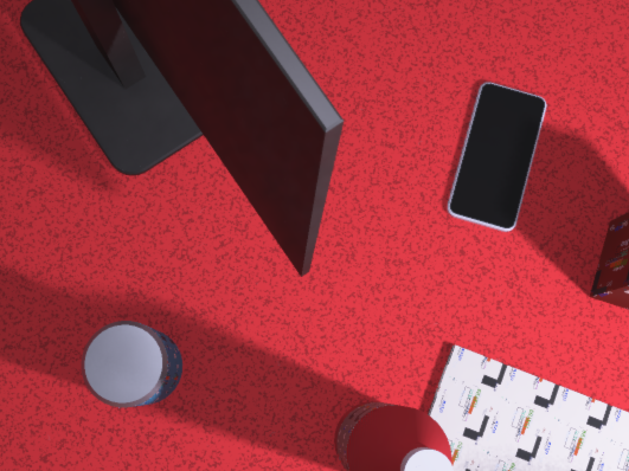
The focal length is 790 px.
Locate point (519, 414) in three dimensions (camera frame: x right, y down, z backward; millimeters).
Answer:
(199, 174, -768)

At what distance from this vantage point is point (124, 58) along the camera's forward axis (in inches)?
29.85

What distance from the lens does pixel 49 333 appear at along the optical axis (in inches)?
30.55

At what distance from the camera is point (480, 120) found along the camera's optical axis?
0.826m

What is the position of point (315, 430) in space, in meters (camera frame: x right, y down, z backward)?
(0.001, 0.191, -0.768)

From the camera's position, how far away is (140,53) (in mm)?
824

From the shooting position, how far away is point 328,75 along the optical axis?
32.98 inches

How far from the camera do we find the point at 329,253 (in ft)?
2.631

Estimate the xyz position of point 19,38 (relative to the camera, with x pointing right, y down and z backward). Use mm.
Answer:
(-309, -206, -832)

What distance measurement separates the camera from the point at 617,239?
77.9 cm

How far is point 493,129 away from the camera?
0.825 metres

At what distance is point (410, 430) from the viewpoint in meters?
0.555

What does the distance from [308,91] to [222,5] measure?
5.6 cm
